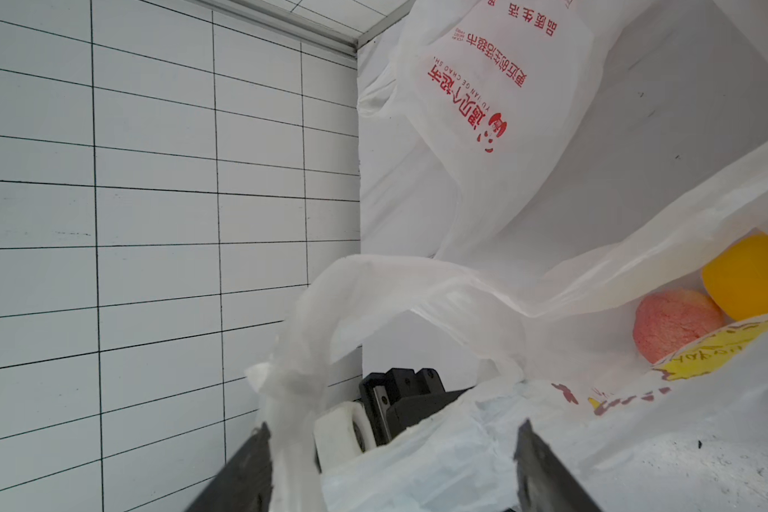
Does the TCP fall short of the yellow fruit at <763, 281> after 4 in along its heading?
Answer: Yes
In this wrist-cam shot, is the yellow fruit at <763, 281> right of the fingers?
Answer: Yes
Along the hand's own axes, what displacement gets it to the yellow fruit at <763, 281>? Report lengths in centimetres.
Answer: Right by 27.0 cm, then down by 6.2 cm, then forward by 17.3 cm
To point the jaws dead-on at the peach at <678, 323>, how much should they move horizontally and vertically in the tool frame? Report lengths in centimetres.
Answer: Right by 24.1 cm, then down by 11.6 cm
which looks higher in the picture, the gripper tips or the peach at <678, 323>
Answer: The peach at <678, 323>
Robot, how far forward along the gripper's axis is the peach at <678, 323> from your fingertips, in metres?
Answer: Approx. 0.195 m
